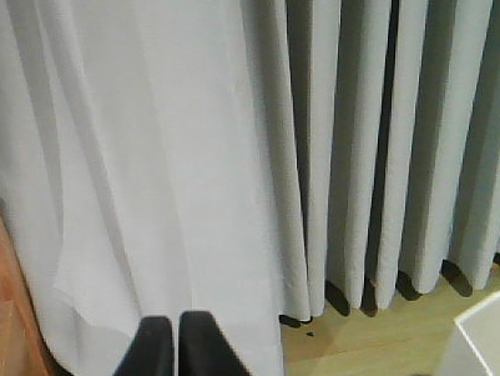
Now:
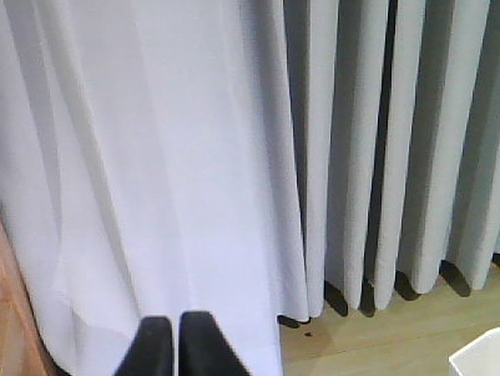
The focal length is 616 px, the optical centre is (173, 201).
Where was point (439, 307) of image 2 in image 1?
[441, 307]
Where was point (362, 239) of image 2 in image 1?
[363, 238]
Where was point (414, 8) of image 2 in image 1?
[417, 7]
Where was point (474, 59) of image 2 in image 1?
[477, 58]
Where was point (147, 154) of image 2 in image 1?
[149, 153]
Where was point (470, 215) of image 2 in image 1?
[472, 215]
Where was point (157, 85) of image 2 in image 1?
[159, 84]
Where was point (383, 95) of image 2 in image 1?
[385, 94]
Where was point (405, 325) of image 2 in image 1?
[407, 325]
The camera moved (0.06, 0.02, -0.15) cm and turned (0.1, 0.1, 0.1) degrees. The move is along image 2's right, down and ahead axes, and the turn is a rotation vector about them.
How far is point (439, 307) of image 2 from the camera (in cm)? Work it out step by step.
In image 1: (441, 307)
Lens distortion: small
With the camera's turn undone = (441, 307) rotated by (-0.1, -0.1, -0.1) degrees = (440, 308)
Parallax in x = 440 − 439 = 1 px, too small to triangulate
Depth by eye ≈ 135.7 cm
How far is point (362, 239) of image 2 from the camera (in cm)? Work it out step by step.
In image 1: (363, 238)
Lens distortion: small
With the camera's turn undone = (363, 238) rotated by (-0.1, -0.1, -0.1) degrees = (362, 239)
Parallax in x = 362 − 362 = 0 px, too small to triangulate
Depth by eye ≈ 123.6 cm
